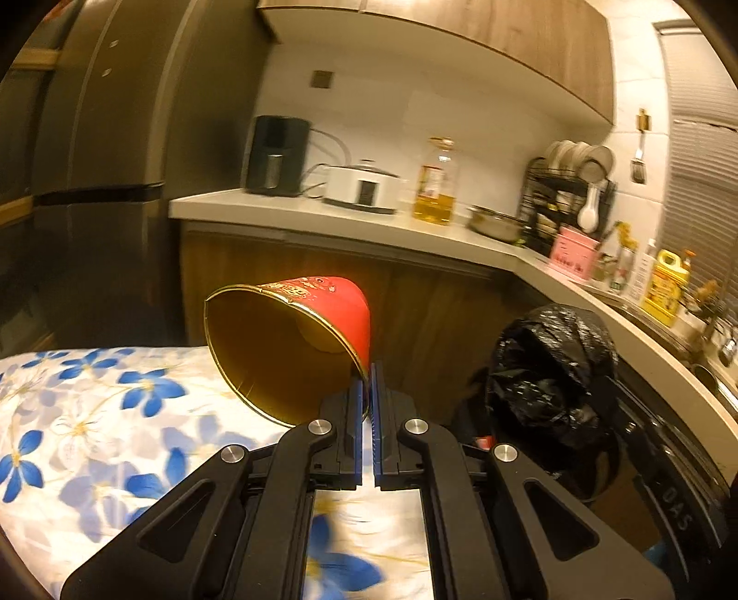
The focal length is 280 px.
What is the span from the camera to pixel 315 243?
0.713 m

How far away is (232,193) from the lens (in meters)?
0.889

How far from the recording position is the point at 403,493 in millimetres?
235

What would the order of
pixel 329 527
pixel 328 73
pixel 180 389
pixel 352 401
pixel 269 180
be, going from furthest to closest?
pixel 328 73, pixel 269 180, pixel 180 389, pixel 329 527, pixel 352 401

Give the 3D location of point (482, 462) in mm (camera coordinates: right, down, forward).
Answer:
(34, 47, 69)

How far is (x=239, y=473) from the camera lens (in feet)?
0.192

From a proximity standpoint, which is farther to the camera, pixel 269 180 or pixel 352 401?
pixel 269 180

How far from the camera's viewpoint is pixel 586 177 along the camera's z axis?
0.819 meters

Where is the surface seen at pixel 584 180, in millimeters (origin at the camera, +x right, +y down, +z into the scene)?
(881, -492, 824)

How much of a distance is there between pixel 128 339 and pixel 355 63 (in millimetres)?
1380

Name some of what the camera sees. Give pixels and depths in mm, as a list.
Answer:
- red paper cup [295, 342]: 174 mm
- bin [550, 377]: 123 mm

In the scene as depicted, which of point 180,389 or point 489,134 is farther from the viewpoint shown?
point 489,134

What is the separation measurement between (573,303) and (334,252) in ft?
1.923

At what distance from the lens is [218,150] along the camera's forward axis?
31.53 inches

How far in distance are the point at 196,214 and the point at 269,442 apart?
0.633m

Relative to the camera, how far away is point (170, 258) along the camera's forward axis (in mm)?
672

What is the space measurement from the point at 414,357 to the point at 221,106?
3.498ft

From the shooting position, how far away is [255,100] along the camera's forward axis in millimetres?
940
